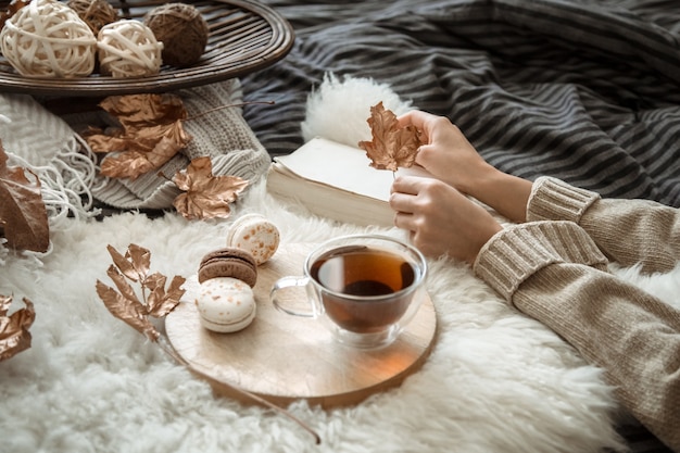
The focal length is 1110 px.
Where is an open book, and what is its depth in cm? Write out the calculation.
Position in the image: (335, 183)
Opposite edges: (272, 165), (389, 197)
Span in pixels = √((389 − 272)² + (197 − 165)²) = 121 px
Physical span ≈ 12.1 cm
Distance = focal length × physical span / span in pixels = 1110 × 12.1 / 121 = 111.0 cm
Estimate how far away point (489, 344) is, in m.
0.914
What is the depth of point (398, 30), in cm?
145.3
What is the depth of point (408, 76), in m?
1.344
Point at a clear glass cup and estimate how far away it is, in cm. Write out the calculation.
Position in the image: (359, 288)
Opposite edges: (269, 296), (424, 282)
Span in pixels = √((424 − 269)² + (296 − 282)²) = 156 px
Physical span ≈ 12.5 cm
Distance = focal length × physical span / span in pixels = 1110 × 12.5 / 156 = 88.9 cm
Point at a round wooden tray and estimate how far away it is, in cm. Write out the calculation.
Position in the image: (296, 350)
Opposite edges: (167, 335), (424, 361)
Span in pixels = √((424 − 167)² + (361 − 335)²) = 258 px
Physical span ≈ 20.5 cm
Distance = focal length × physical span / span in pixels = 1110 × 20.5 / 258 = 88.2 cm
